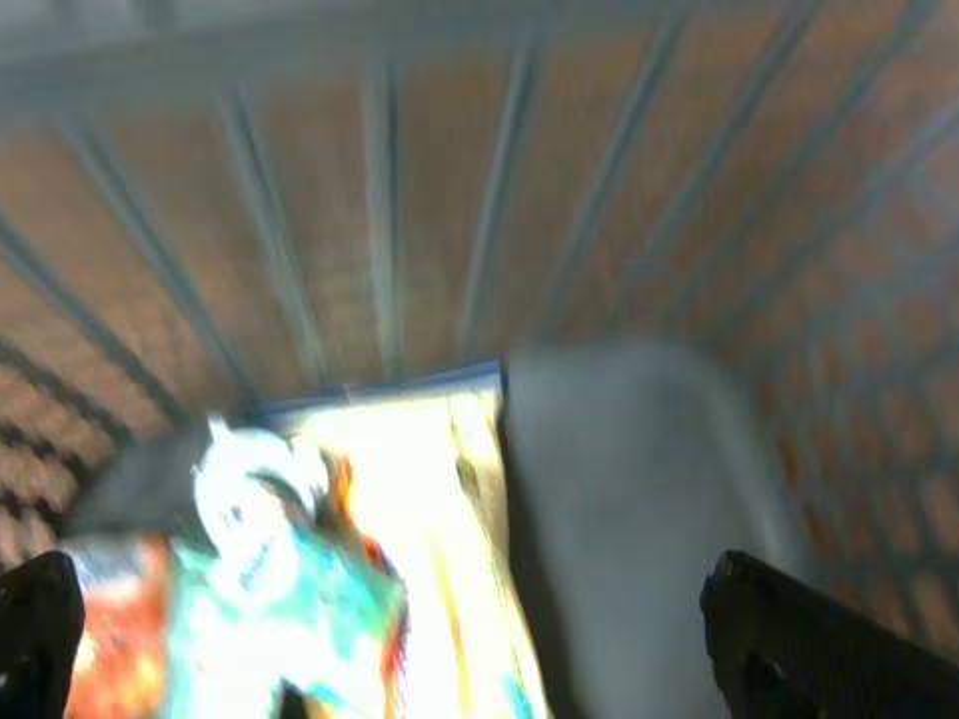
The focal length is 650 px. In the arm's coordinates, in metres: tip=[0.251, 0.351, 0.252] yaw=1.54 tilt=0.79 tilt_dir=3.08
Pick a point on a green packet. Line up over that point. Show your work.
Green packet: pixel (308, 640)
Spot straight below the gripper: (371, 586)
Error right in the image: about -0.025 m
Error up in the image: about -0.021 m
Image right, in the arm's axes = (cos(yaw), sin(yaw)) = (cos(1.54), sin(1.54)) = (0.031, 1.000)
Image up, in the arm's axes = (-sin(yaw), cos(yaw)) = (-1.000, 0.031)
Move = error right * image right + error up * image up = -0.025 * (0.031, 1.000) + (-0.021) * (-1.000, 0.031) = (0.020, -0.026) m
New position = tip + move = (0.251, 0.351) + (0.020, -0.026) = (0.271, 0.325) m
Length of the move = sqrt(0.020^2 + (-0.026)^2) = 0.033 m
Already lined up (within 0.02 m)? 0.033 >= 0.02, so no
